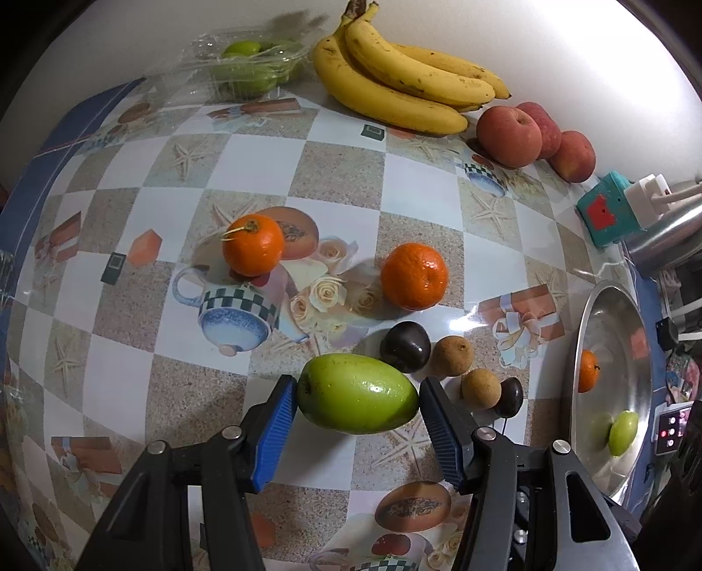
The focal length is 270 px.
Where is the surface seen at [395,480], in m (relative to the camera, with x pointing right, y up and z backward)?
(0.024, -0.105, -0.141)

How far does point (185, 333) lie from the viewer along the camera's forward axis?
0.466 feet

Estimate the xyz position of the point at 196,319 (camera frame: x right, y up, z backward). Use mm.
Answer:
(-98, -6, -146)

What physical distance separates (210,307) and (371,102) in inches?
8.63

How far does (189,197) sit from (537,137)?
32.8 centimetres

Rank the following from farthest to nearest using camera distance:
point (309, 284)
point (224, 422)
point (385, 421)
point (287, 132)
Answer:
point (287, 132)
point (309, 284)
point (224, 422)
point (385, 421)

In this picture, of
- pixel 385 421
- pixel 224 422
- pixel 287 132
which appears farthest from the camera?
pixel 287 132

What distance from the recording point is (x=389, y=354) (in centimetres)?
14.5

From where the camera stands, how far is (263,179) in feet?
0.575

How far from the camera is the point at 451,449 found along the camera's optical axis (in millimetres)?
75

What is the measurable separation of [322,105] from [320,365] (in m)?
0.249

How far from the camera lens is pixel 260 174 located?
0.176 metres

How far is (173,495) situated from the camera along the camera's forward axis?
50mm

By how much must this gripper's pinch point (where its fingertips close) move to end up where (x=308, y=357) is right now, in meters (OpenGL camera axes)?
(-0.027, 0.007, -0.023)

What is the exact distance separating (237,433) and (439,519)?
0.154 m

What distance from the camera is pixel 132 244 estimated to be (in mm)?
147

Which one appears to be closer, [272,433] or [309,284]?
[272,433]

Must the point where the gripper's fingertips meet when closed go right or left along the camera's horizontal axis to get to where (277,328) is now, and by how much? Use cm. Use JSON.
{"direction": "left", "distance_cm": 4.6}

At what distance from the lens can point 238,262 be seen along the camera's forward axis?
0.449 feet

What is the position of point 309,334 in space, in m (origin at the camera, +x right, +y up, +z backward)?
(-0.027, -0.015, -0.156)

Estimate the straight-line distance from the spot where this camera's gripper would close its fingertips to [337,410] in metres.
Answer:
0.029

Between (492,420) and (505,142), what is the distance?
25.2 centimetres

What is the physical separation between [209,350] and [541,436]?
25.4cm

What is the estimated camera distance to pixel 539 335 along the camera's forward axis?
186 millimetres

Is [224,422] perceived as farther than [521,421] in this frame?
No

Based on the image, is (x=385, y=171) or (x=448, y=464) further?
(x=385, y=171)

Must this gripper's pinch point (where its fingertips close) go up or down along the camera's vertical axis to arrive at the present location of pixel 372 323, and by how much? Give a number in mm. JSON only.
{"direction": "up", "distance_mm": 26}
